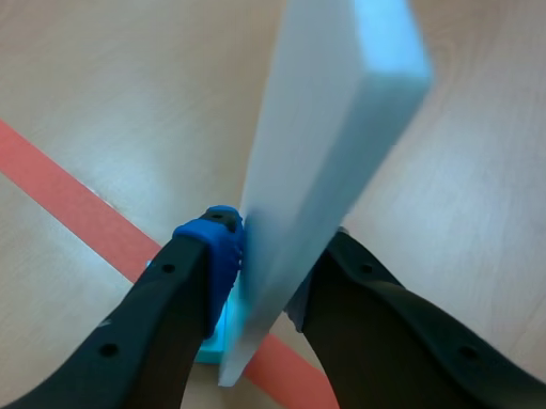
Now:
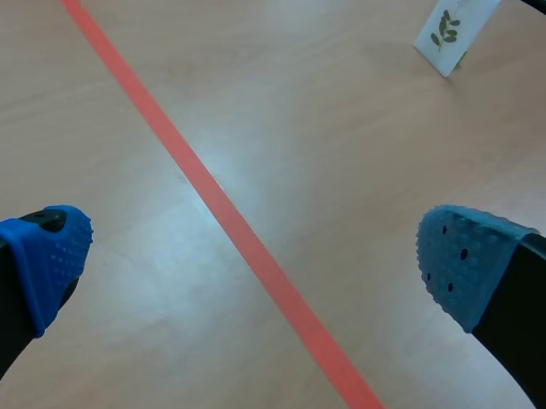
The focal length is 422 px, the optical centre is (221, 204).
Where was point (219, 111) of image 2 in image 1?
[57, 67]
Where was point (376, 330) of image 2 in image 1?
hidden
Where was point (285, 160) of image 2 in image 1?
[192, 119]
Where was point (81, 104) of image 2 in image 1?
out of view
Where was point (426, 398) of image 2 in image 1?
out of view
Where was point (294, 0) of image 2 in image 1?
out of view
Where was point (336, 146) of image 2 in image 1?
[263, 76]
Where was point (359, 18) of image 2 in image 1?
out of view
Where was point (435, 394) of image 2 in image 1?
out of view
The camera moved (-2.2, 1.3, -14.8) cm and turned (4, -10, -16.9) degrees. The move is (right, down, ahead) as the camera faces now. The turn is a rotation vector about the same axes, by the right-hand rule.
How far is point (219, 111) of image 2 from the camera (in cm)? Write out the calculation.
Match in image 1: (57, 67)
Lens distortion: small
Without the rotation = (57, 67) rotated by (-4, 10, 16.9) degrees = (178, 75)
Disparity in x = 178 − 219 = -41 px
Pixels from centre = 178 − 221 = -43 px
Depth = (focal length × move right − pixels from centre × move ahead) ÷ disparity = (422 × (-2.2) − (-43) × (-14.8)) ÷ (-41) = (-928.4 − 636.4) ÷ (-41) = -1564.8 ÷ (-41) = 38.2 cm
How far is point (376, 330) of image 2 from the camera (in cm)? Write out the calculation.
Match in image 1: hidden, so can't triangulate
Estimated depth ≈ 28.9 cm
